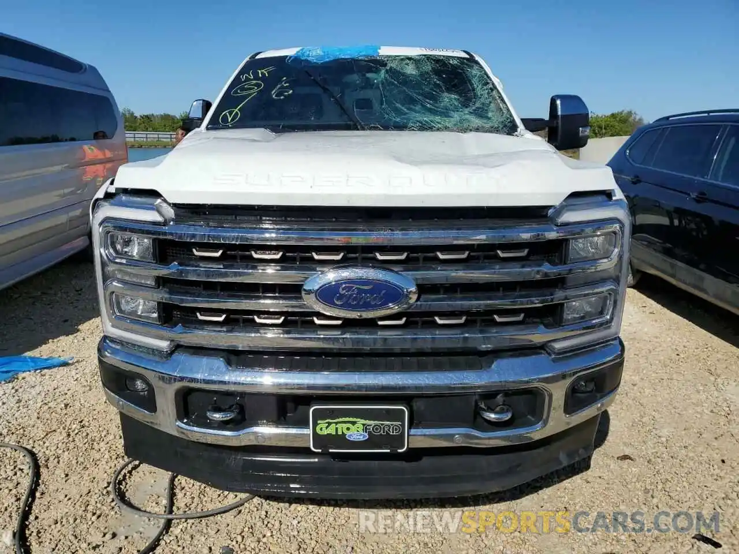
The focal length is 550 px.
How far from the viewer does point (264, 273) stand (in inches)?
76.7

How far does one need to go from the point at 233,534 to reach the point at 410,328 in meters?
1.19

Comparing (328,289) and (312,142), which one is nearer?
(328,289)

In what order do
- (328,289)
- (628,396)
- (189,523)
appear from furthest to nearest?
(628,396)
(189,523)
(328,289)

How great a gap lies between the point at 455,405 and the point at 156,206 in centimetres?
132

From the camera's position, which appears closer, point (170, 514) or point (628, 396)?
point (170, 514)

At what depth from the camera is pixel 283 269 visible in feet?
6.42

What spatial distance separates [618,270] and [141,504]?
2277 millimetres

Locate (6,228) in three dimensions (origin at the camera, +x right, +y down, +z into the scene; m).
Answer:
(-3.13, -0.42, 4.79)

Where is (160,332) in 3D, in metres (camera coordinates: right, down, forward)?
(-0.79, 0.21, 2.09)

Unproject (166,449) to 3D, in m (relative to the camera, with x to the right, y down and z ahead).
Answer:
(-0.82, 0.70, 2.24)

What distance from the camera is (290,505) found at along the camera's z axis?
99.0 inches

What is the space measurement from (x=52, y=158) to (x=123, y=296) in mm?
4257

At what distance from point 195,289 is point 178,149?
0.86 meters

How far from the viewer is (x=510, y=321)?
82.0 inches

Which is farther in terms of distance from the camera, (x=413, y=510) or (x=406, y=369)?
(x=413, y=510)

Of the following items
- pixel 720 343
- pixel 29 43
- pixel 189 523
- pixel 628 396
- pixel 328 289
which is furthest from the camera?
pixel 29 43

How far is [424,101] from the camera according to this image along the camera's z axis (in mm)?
3316

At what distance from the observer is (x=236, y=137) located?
2811mm

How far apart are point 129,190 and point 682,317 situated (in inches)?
196

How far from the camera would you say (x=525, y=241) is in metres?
1.98

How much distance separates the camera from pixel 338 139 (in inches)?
102

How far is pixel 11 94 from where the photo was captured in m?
4.95
